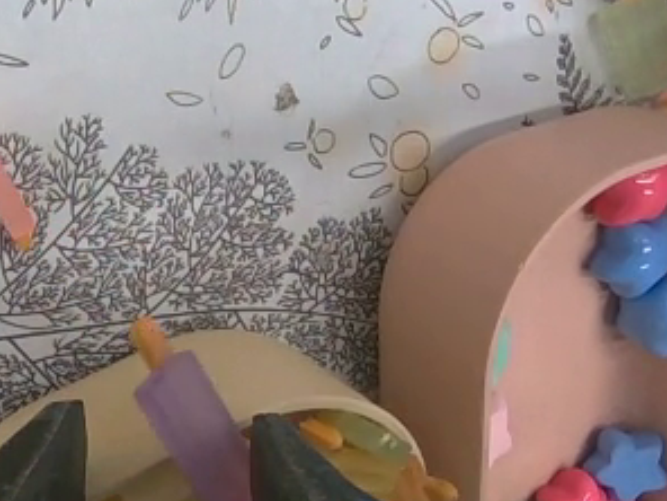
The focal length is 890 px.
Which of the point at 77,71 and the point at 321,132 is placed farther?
the point at 321,132

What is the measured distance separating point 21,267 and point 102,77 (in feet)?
0.129

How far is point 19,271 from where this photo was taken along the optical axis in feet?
0.544

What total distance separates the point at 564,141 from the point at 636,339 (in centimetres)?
8.5

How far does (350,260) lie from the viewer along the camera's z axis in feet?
0.699

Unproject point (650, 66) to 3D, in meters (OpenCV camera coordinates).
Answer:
(0.076, -0.044, 0.236)

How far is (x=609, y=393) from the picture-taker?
28.1cm

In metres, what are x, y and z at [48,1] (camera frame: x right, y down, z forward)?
(-0.050, -0.044, 0.153)

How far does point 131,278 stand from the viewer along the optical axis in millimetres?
181

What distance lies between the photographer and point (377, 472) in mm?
185

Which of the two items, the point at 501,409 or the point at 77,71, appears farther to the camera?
the point at 501,409

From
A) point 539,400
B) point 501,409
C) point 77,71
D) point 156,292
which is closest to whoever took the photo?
point 77,71

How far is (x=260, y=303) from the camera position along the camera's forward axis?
7.96 inches

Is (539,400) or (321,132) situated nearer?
(321,132)

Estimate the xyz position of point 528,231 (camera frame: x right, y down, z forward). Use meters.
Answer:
(0.038, -0.003, 0.188)

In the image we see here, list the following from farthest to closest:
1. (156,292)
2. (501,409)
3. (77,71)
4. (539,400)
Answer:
(539,400) > (501,409) > (156,292) > (77,71)

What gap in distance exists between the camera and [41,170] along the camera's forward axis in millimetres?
162

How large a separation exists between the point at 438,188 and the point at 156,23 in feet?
0.250

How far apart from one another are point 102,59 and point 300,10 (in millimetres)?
43

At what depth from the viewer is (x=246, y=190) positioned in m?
0.190

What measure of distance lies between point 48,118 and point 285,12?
5.3 cm

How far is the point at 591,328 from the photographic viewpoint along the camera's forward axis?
0.872 ft
